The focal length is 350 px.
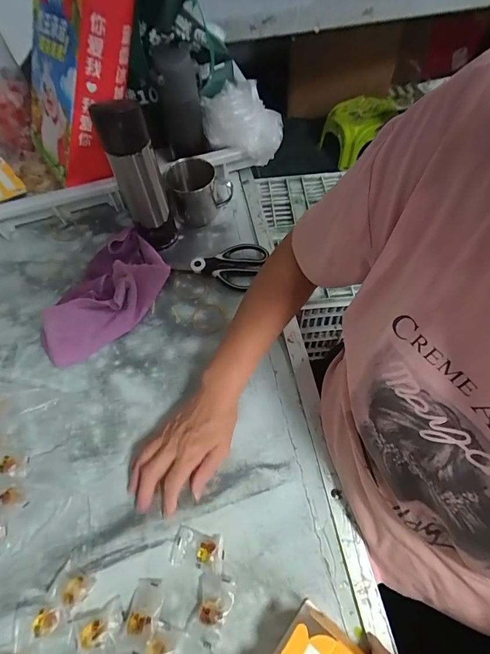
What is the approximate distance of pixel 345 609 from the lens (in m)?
0.351

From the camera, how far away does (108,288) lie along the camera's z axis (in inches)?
22.09

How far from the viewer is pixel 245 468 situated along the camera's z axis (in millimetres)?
421

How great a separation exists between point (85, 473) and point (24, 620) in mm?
141

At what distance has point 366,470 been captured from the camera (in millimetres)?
354

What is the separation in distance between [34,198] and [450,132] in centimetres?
60.8

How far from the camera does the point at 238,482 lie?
16.17 inches

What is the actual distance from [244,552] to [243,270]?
1.249 ft

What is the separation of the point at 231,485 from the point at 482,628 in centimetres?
27.8

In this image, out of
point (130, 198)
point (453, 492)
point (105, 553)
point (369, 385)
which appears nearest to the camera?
point (453, 492)

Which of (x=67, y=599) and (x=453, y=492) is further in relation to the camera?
(x=67, y=599)

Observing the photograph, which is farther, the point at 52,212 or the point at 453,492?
the point at 52,212

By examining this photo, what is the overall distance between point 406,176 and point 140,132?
349mm

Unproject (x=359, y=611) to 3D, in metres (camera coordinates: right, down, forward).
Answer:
(0.114, 0.283, 0.349)

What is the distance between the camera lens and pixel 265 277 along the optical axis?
1.414 feet

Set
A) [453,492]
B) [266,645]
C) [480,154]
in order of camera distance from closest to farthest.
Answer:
[480,154] → [453,492] → [266,645]

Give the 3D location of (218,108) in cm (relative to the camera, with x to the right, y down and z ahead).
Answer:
(-4.0, -33.3, 53.5)

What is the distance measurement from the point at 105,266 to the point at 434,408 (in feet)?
1.642

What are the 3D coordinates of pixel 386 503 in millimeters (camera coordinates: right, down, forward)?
(138, 172, 341)

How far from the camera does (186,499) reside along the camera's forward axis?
1.327ft

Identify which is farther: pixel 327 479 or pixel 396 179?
pixel 327 479

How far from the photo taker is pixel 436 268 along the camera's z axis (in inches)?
9.82

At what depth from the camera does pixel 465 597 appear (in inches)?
12.95
